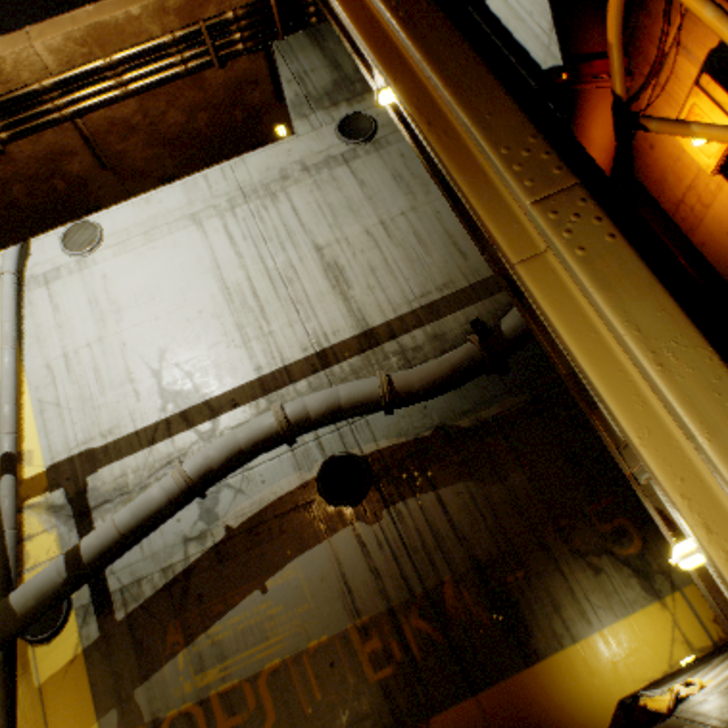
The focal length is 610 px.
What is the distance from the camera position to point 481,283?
1045 cm

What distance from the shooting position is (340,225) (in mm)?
11215

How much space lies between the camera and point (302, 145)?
12.1m

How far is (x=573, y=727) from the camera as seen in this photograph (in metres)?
7.71

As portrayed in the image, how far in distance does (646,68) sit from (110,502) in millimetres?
8927

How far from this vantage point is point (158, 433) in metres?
9.84

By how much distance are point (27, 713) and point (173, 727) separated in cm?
204

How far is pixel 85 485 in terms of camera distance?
31.5 ft

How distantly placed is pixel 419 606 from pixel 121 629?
13.7ft

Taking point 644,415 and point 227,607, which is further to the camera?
point 227,607

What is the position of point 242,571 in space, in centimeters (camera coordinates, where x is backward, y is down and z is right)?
(-884, 296, -173)

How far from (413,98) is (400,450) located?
6612 mm

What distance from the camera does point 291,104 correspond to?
41.3 ft

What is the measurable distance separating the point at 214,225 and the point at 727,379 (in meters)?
10.5

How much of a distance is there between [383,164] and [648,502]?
389 inches

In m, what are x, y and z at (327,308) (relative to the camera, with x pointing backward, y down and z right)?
(-10.51, -0.96, -0.63)

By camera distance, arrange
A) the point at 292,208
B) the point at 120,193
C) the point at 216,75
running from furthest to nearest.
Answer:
the point at 292,208, the point at 120,193, the point at 216,75

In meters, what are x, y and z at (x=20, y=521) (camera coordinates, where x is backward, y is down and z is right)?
(-9.45, 2.40, -5.25)

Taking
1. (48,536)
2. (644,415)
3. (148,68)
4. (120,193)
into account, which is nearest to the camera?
(644,415)

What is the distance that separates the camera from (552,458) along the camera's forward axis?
358 inches

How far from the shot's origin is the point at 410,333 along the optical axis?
10178mm

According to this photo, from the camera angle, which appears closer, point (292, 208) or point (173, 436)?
point (173, 436)
